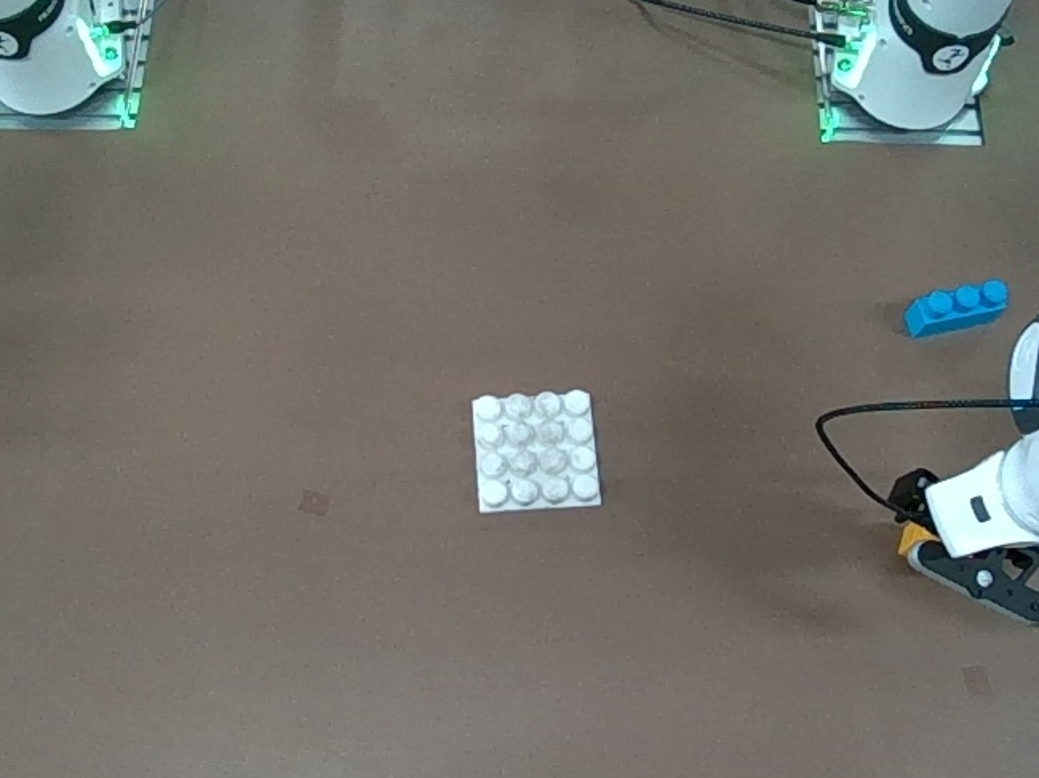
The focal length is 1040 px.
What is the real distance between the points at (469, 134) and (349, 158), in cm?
14.6
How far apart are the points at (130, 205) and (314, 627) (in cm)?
55.7
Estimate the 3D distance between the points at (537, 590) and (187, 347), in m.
0.477
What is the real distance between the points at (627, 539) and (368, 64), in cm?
66.7
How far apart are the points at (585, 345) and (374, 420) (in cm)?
25.1
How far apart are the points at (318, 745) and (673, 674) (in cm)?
36.1
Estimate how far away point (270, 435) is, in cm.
113.8
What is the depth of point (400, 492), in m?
1.116
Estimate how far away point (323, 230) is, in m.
1.218
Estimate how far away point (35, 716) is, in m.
1.036
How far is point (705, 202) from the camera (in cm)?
123.3
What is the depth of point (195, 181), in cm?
123.7
